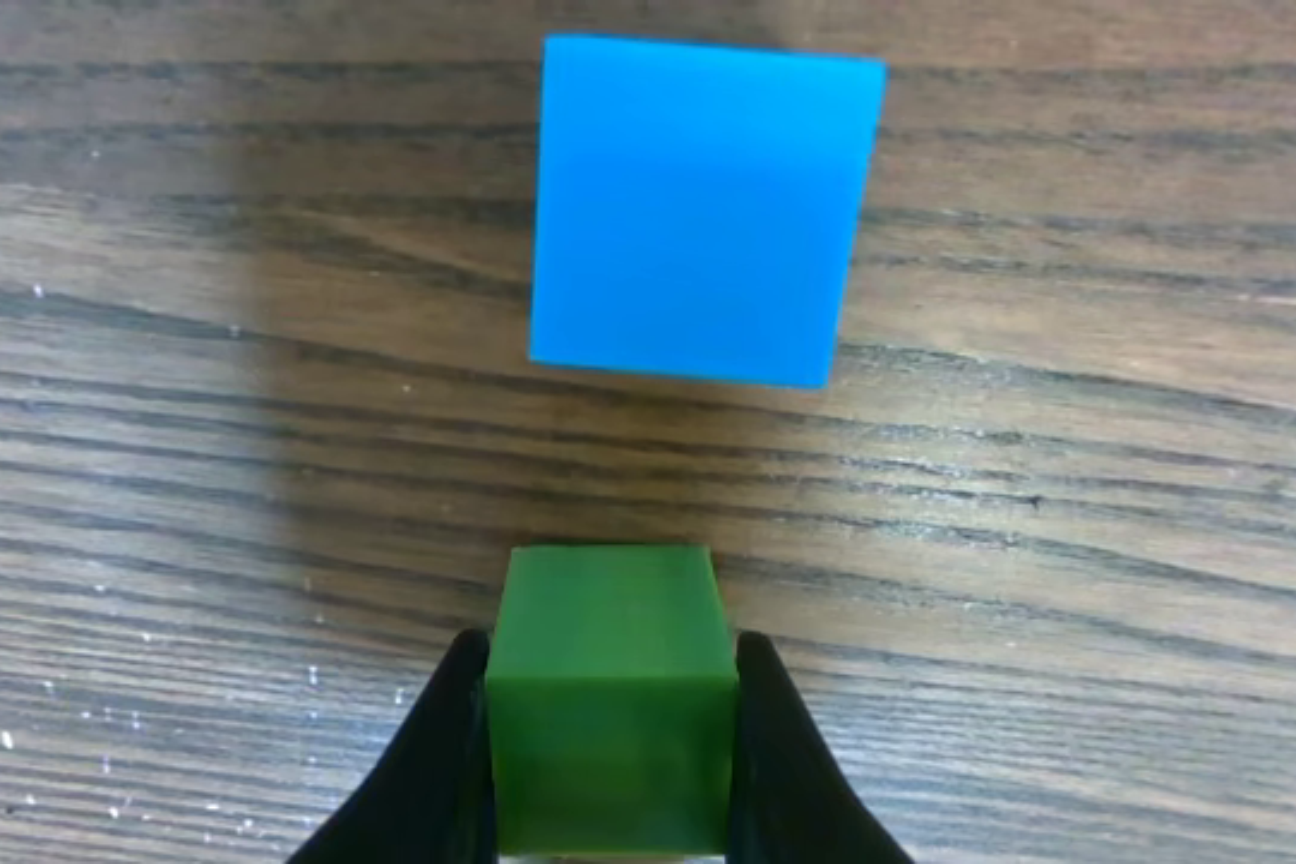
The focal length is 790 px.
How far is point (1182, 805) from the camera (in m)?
0.11
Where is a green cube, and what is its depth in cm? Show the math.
Pixel: (610, 680)
Edges: (488, 699), (735, 699)
Apparent size = 735 - 488 = 247 px
Physical size ≈ 2.5 cm
Distance from the camera = focal length * physical size / apparent size = 790 * 2.5 / 247 = 8.0 cm
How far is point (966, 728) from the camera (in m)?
0.11
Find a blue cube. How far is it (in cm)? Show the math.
Pixel: (706, 140)
Edges: (689, 375), (716, 47)
Apparent size = sqrt((716 - 689)^2 + (375 - 47)^2) = 329 px
Physical size ≈ 2.5 cm
Distance from the camera = focal length * physical size / apparent size = 790 * 2.5 / 329 = 6.0 cm
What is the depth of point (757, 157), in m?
0.06
